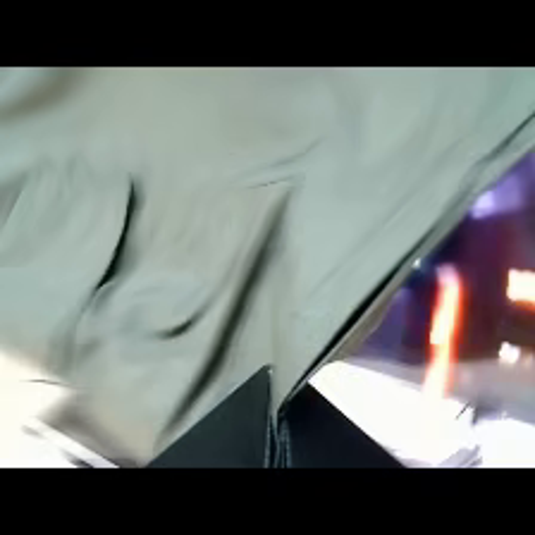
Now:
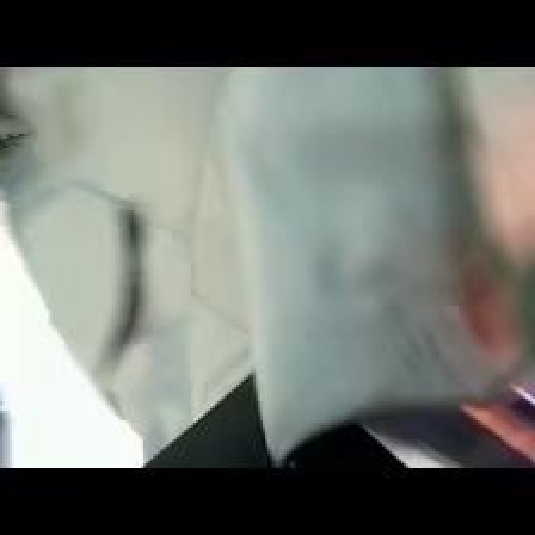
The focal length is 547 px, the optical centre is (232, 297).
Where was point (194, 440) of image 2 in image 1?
on the gripper
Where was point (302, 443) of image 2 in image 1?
on the gripper
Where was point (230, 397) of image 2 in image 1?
on the gripper
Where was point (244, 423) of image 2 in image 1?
on the gripper
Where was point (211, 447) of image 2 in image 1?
on the gripper
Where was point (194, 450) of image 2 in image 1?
on the gripper
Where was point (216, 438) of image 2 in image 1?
on the gripper
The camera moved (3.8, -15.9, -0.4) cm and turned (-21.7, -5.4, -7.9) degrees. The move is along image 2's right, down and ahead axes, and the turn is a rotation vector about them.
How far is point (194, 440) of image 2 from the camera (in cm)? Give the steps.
Match in image 1: it moves with the camera, so can't triangulate
Depth by eye ≈ 11.4 cm
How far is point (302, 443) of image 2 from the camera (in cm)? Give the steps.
Match in image 1: it moves with the camera, so can't triangulate
Depth by eye ≈ 11.8 cm
